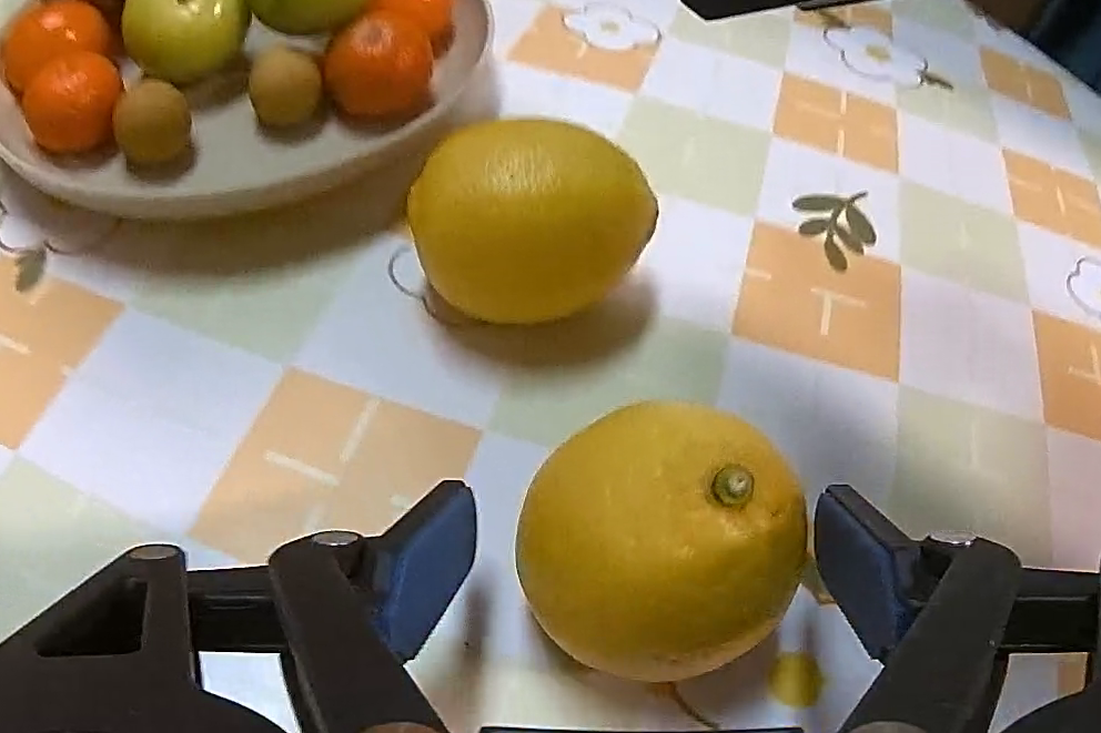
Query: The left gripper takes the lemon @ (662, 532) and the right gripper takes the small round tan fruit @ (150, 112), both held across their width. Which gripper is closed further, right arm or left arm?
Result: right arm
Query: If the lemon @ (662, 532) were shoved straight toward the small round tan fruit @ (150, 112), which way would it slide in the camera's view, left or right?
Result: left
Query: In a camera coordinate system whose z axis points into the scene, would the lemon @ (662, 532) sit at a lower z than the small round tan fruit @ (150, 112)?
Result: yes
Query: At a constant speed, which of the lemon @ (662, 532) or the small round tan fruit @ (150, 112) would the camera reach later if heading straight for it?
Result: the small round tan fruit
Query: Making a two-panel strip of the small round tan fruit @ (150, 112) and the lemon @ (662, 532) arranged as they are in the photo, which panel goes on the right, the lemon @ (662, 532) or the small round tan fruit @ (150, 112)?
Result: the lemon
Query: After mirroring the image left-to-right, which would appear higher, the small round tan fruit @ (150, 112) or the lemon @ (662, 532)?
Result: the small round tan fruit
